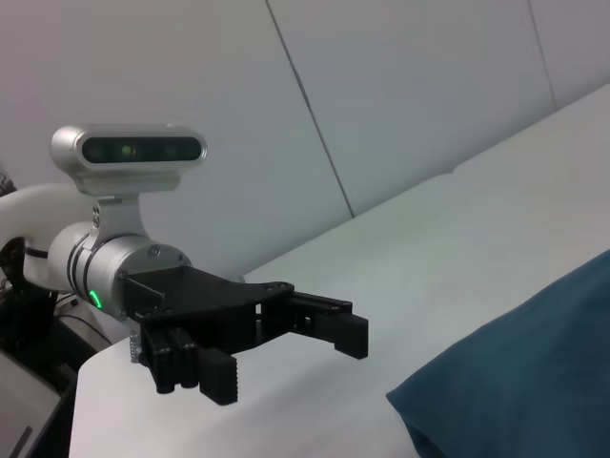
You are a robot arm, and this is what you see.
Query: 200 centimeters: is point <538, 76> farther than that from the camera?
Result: no
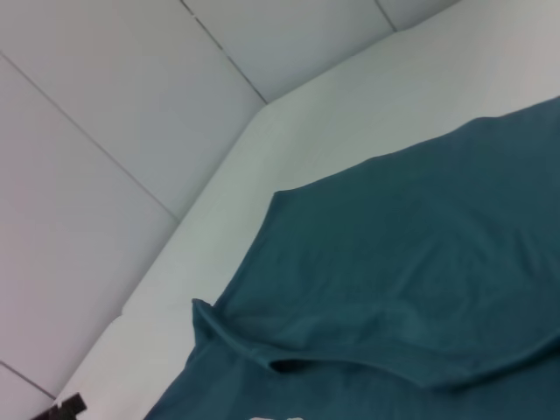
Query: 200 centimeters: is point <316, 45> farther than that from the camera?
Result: no
